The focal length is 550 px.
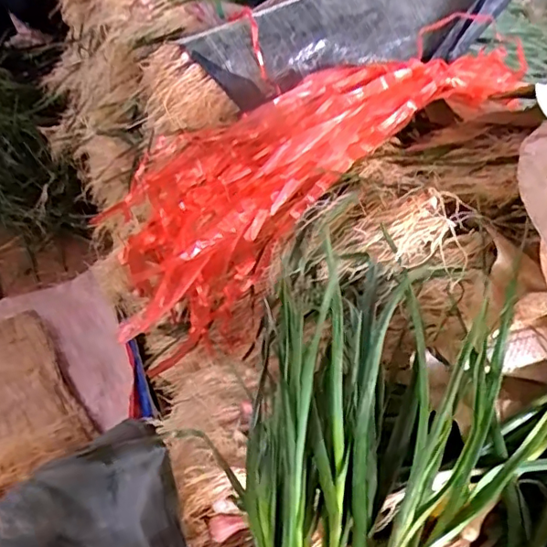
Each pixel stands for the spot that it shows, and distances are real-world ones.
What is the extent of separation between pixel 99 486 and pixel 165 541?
78 mm

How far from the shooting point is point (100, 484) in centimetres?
38.6

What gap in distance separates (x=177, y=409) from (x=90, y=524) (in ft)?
0.58

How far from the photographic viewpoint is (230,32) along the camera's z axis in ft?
2.31

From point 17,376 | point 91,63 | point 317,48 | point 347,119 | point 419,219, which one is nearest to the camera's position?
point 419,219

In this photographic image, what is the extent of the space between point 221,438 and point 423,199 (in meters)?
0.28

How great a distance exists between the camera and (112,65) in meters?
1.11

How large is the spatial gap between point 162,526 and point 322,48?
571 mm

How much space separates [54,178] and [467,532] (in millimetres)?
1128

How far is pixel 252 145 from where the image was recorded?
636 mm

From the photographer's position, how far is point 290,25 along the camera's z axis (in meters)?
0.69

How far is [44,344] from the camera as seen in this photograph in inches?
36.83

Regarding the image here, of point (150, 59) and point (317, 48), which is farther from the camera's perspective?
point (150, 59)

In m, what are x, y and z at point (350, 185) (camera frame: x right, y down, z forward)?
(0.078, -0.089, 0.551)

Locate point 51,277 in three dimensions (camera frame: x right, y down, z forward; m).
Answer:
(-0.469, 0.009, 1.155)

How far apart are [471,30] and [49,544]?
0.72m

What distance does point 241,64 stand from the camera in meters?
0.76

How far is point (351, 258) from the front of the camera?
19.75 inches

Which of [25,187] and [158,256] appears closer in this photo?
[158,256]

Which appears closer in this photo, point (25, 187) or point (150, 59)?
point (150, 59)

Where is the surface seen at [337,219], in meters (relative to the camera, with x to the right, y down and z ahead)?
(0.063, -0.053, 0.533)

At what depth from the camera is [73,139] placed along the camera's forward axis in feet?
3.88

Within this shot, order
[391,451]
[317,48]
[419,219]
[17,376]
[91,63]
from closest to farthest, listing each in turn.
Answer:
[391,451]
[419,219]
[317,48]
[17,376]
[91,63]
